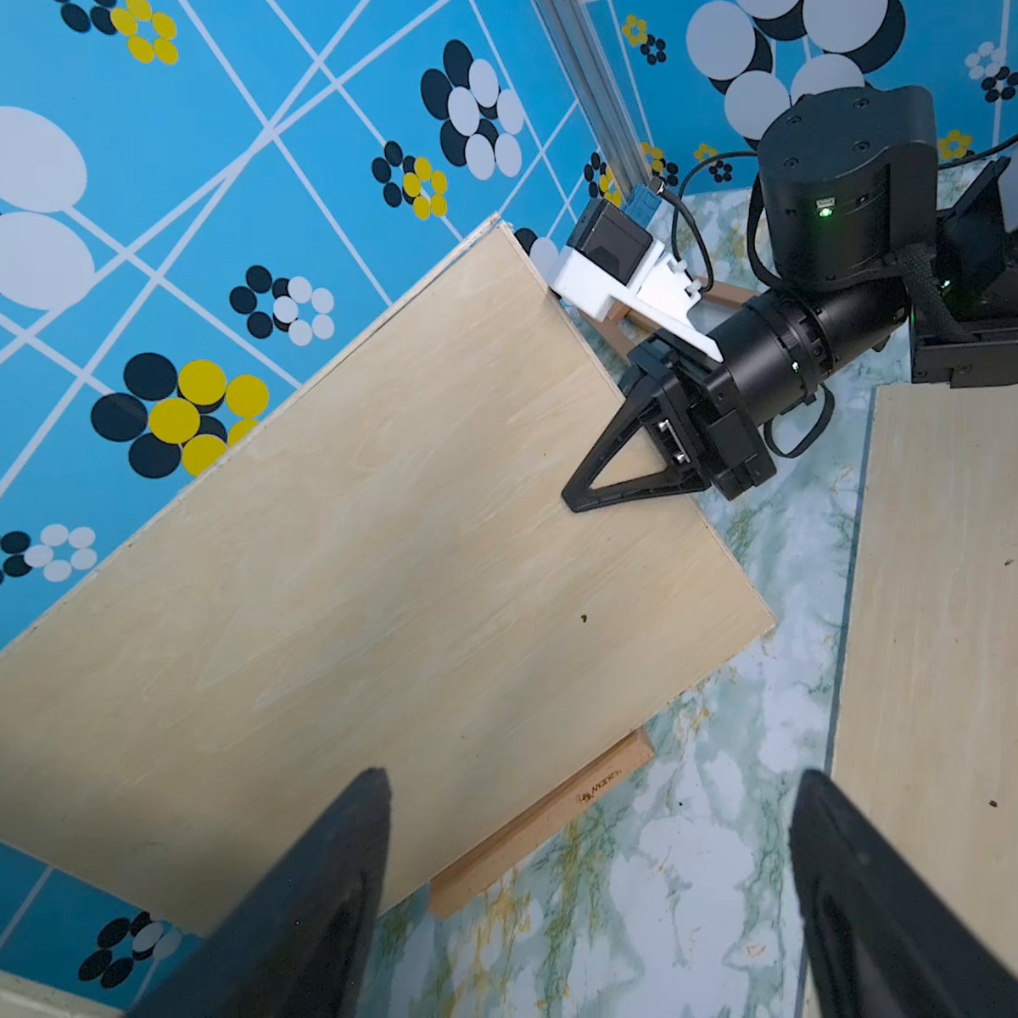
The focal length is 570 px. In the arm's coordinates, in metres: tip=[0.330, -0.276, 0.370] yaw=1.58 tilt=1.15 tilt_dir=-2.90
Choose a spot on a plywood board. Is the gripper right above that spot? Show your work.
Plywood board: at (371, 602)
Spot straight below the gripper: (835, 884)
Gap right in the image ≈ -0.194 m
Gap up in the image ≈ 0.123 m
Image right, in the arm's axes = (cos(yaw), sin(yaw)) = (cos(1.58), sin(1.58)) = (-0.009, 1.000)
Image up, in the arm's axes = (-sin(yaw), cos(yaw)) = (-1.000, -0.009)
Move = gap right × image right + gap up × image up = -0.194 × (-0.009, 1.000) + 0.123 × (-1.000, -0.009) = (-0.121, -0.195) m
Target = tip + move = (0.330, -0.276) + (-0.121, -0.195) = (0.209, -0.471) m
Length of the move = √((-0.121)² + (-0.195)²) = 0.229 m
Lined up (within 0.02 m)? 0.229 ≥ 0.02, so no
